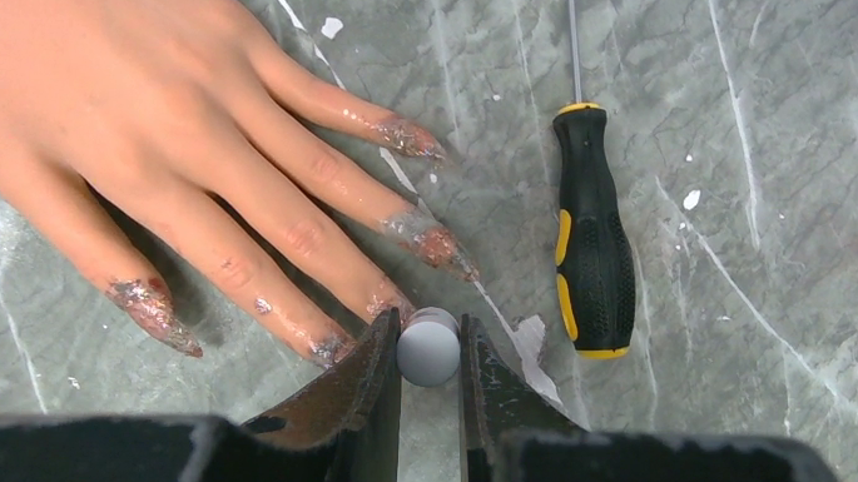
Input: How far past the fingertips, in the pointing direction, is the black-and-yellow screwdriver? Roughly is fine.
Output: Roughly 3 cm
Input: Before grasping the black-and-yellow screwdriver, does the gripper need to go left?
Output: No
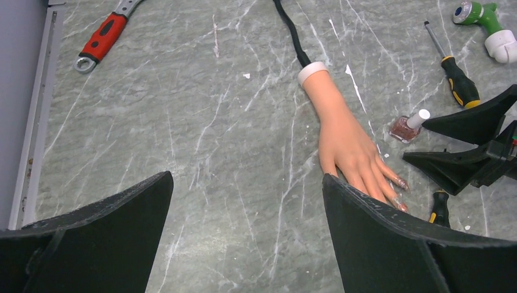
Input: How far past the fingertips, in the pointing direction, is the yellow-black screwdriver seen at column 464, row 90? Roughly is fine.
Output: Roughly 26 cm
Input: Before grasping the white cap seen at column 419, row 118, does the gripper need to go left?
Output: No
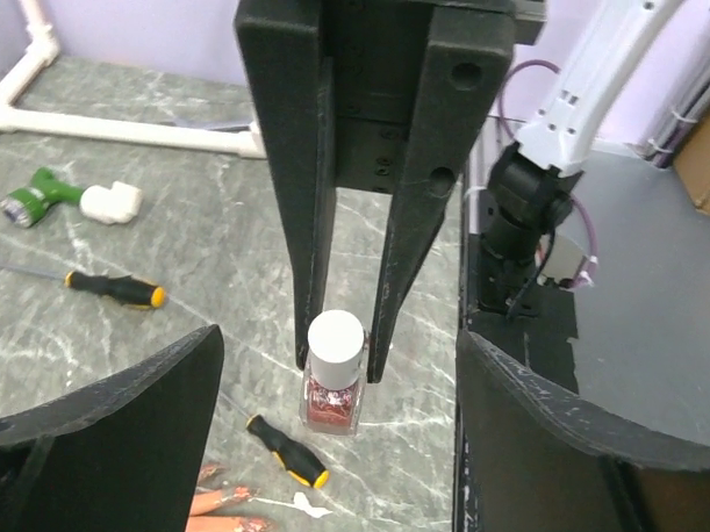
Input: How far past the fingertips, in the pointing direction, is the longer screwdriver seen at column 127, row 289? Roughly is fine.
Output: Roughly 23 cm
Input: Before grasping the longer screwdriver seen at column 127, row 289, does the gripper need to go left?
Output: Yes
